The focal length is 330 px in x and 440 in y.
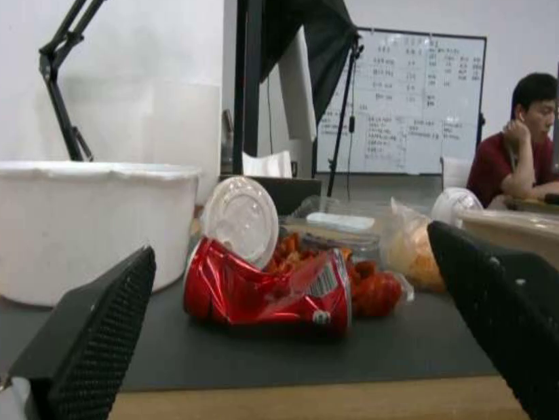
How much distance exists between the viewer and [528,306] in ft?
0.266

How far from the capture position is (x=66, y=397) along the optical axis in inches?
2.68

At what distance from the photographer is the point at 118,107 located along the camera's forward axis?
0.733 metres

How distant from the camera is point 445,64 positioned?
281.3cm

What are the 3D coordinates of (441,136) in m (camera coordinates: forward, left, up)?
(2.874, -1.372, 0.466)

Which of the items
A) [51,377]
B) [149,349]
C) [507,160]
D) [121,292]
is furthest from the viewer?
[507,160]

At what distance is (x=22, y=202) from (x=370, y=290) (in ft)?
0.964

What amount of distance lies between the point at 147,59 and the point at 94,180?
1.838ft

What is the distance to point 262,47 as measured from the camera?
3.443 feet

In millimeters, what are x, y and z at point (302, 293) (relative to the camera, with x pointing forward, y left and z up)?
(256, -17, -49)

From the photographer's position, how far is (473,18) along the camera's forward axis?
2851 millimetres

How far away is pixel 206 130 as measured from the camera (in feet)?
2.430

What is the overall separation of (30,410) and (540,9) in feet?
12.783

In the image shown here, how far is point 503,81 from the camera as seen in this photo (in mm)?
2948

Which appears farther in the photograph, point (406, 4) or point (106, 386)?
point (406, 4)

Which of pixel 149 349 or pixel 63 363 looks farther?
pixel 149 349

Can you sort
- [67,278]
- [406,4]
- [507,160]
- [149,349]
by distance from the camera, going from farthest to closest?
[406,4] > [507,160] > [67,278] > [149,349]

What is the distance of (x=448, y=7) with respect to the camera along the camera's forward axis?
2.809 meters

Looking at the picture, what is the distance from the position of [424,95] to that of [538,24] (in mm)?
1142

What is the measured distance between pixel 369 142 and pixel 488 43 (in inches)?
48.09

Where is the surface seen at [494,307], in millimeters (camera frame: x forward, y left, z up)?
(93, -59, -20)

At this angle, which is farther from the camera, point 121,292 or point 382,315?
point 382,315

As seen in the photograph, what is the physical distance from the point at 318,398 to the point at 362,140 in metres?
2.689
